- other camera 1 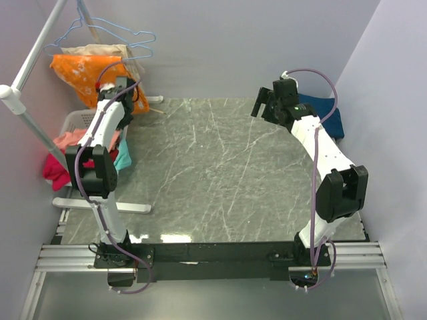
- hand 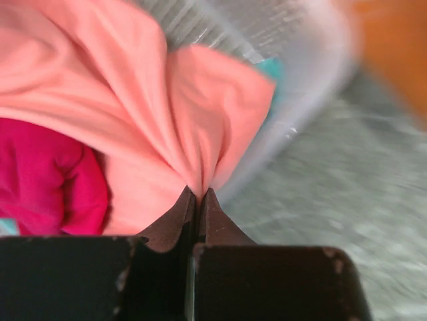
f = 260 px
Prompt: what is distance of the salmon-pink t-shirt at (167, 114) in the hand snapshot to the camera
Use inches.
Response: About 6.7 inches.

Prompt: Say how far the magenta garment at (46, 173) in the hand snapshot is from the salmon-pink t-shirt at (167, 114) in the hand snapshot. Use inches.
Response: About 3.7 inches.

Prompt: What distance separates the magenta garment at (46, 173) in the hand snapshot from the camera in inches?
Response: About 7.1 inches.

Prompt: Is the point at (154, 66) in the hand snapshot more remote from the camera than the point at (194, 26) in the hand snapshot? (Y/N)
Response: N.

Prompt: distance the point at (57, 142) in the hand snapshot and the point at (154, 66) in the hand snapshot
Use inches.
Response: About 3.4 inches.

